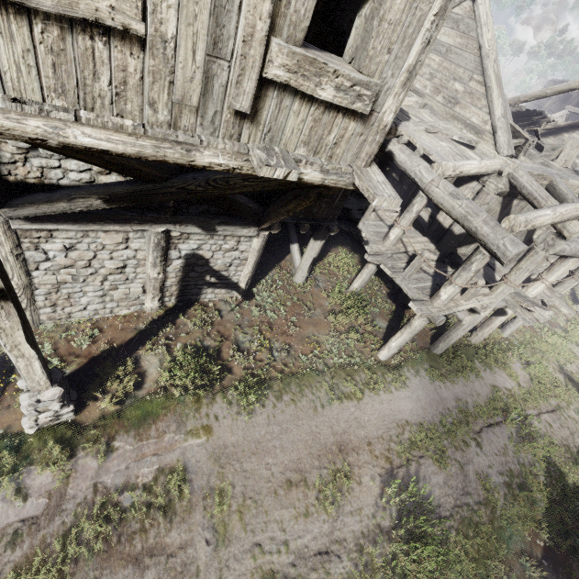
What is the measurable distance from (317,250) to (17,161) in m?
6.93

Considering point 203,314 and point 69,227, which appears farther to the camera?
point 203,314

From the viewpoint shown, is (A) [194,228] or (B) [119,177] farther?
(A) [194,228]

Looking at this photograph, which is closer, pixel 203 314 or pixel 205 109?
pixel 205 109

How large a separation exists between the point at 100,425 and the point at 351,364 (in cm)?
645

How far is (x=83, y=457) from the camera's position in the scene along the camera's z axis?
18.1 ft

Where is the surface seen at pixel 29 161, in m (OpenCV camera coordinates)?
(-3.94, -1.95, 4.47)

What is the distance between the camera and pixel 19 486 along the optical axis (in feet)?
16.5

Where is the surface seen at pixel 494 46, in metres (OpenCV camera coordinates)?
(6.02, -7.15, 8.57)

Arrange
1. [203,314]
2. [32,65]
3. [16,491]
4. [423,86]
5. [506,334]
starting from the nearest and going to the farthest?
[32,65], [16,491], [203,314], [423,86], [506,334]

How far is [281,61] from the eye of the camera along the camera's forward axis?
2724 millimetres

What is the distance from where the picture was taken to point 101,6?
2.07 metres

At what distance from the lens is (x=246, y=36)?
2.49 m

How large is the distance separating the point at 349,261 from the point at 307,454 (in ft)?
23.5

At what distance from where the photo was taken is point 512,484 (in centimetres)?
795

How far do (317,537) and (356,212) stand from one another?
883 cm

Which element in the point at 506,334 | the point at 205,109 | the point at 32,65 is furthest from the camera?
the point at 506,334

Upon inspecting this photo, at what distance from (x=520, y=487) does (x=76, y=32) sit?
40.1 feet

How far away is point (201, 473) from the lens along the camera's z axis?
232 inches

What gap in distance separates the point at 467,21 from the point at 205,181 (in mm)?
10706

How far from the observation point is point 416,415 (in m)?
8.29

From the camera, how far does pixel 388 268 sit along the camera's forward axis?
28.3 feet

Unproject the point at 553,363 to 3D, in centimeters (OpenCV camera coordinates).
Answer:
(1130, 317, 1251)
